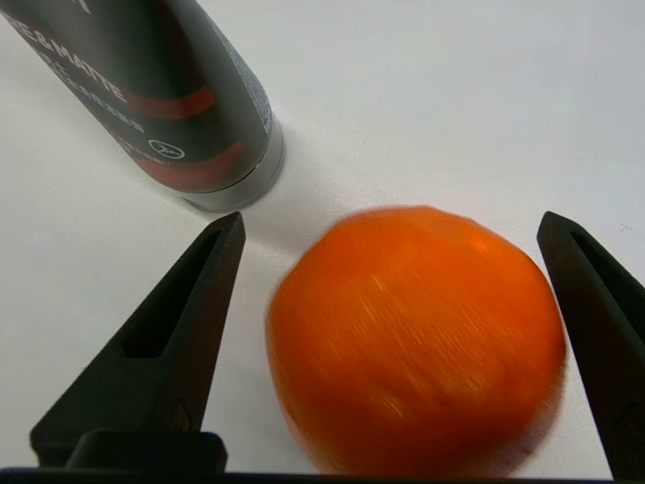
the camera and the point at (416,192) less than 8 centimetres apart?
Nope
Which of the point at (445,37) and the point at (631,270) is at the front, depth-wise?
The point at (631,270)
How far is the point at (369,36) from me, looking through this camera?
19.6 centimetres
How far back from the lens is the point at (140,291)?
17.8 centimetres
